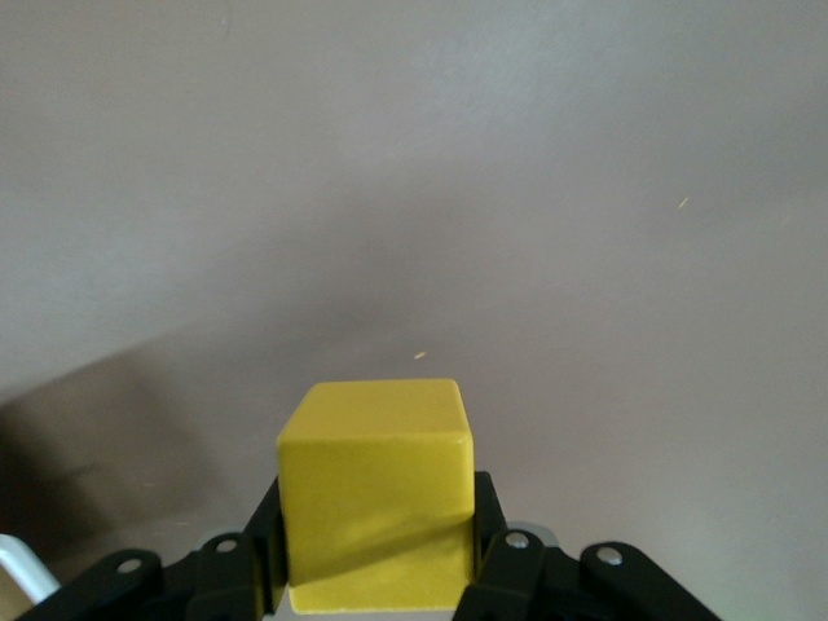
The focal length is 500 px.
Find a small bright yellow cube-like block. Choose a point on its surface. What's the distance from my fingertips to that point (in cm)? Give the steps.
Where the fingertips would meet: pixel (384, 494), depth ≈ 16.4 cm
Small bright yellow cube-like block: pixel (375, 453), depth ≈ 12.2 cm
Forward = object depth - fingertip depth = 12.2 - 16.4 = -4.2 cm
Right of the fingertips ≈ 0.1 cm
Down from the fingertips ≈ -2.5 cm
Total distance = √(forward² + right² + down²) = √((-4.2)² + 0.1² + (-2.5)²) = 4.9 cm
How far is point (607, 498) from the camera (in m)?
0.476
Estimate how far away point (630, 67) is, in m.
0.357
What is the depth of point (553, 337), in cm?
42.6
